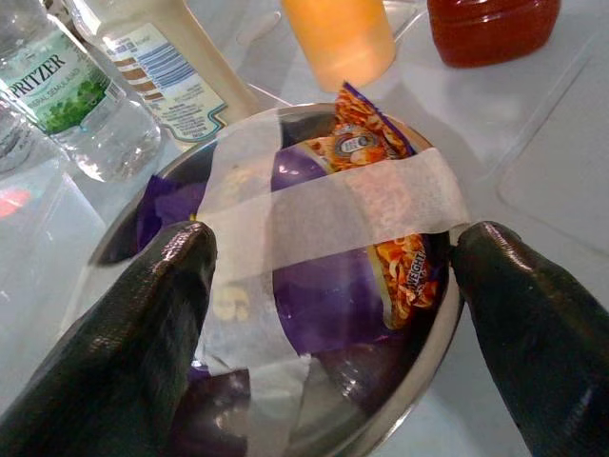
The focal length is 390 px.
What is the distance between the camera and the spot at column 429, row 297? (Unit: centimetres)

10.8cm from the camera.

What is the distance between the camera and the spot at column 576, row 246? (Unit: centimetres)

13.1cm from the camera.

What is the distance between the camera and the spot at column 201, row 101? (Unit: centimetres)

20.7cm from the camera.

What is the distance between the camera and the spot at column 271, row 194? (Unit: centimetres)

13.7cm from the camera.

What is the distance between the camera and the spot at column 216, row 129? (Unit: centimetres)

22.0cm from the camera.

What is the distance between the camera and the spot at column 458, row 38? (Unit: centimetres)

20.6cm from the camera.

